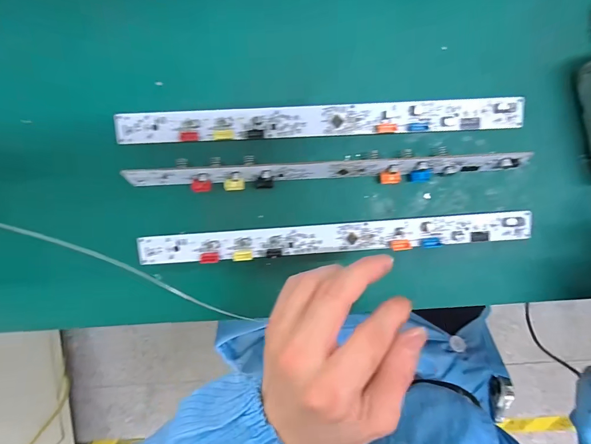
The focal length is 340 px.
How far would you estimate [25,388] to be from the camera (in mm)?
816

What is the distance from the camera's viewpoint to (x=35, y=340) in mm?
863

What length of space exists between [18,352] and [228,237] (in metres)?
0.868

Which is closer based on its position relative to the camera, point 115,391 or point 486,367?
point 486,367

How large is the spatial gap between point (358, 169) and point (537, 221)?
154 millimetres

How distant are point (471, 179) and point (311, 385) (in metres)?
0.192

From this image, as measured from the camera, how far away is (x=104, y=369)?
3.444 ft

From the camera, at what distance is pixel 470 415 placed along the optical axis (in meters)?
0.299

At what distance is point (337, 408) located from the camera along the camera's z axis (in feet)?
0.562

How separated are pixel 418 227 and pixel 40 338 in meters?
1.025

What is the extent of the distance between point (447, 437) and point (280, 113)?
11.02 inches

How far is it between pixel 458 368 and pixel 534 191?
248 millimetres

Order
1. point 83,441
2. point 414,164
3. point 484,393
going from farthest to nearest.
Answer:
point 83,441, point 484,393, point 414,164

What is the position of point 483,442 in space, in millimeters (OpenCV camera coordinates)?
(150, 176, 270)

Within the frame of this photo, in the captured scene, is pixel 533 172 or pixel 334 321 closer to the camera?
pixel 334 321

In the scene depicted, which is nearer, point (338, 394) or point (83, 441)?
point (338, 394)

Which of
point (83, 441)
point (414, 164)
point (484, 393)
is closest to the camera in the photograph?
point (414, 164)

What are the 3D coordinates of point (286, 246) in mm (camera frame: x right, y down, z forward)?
(-7, 18, 255)

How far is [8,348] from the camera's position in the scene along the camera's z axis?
2.555 ft

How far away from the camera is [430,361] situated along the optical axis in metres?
0.382

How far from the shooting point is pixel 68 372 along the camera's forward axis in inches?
37.99

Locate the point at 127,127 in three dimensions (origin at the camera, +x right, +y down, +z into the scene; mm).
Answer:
(-122, -69, 246)

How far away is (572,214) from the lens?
269 millimetres
